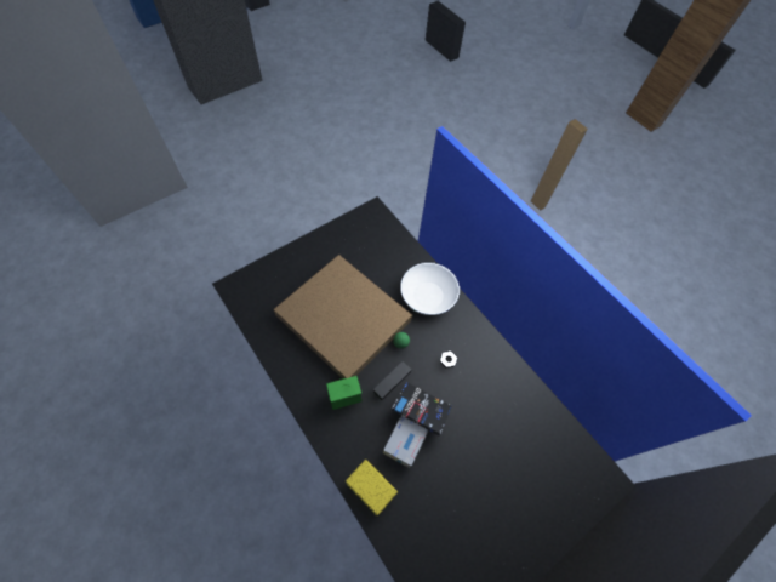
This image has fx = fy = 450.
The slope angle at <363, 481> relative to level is 0°.
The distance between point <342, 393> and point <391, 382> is 12.5 cm.
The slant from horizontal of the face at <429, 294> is 0°.
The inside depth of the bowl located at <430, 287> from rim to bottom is 3.9 cm.
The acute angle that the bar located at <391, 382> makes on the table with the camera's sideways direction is 45°.
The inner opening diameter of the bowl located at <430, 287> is 14.3 cm.
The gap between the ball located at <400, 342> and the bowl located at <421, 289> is 6.2 cm.
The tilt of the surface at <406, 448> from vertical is 90°.
